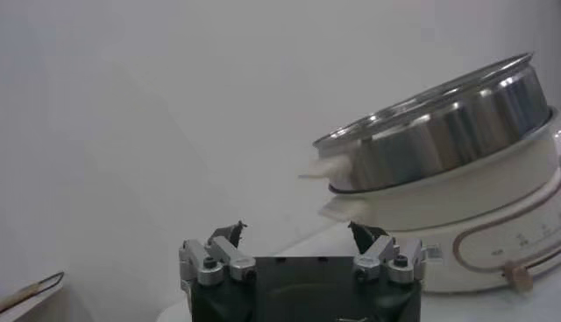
viewer distance to the spot at pixel <466, 287>:
32.4cm
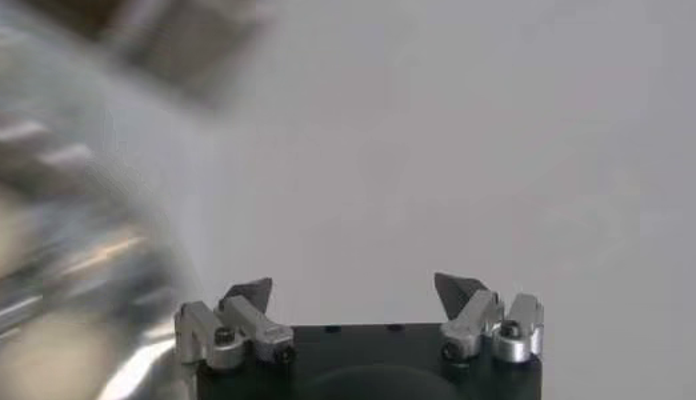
viewer distance to the spot at pixel <526, 106>:
38.0cm
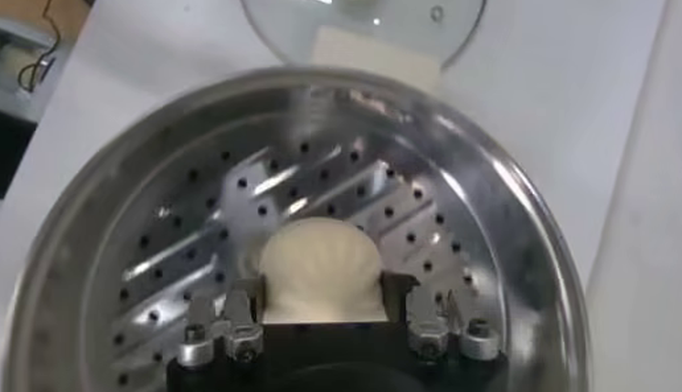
viewer distance to the spot at pixel <345, 192>:
29.5cm
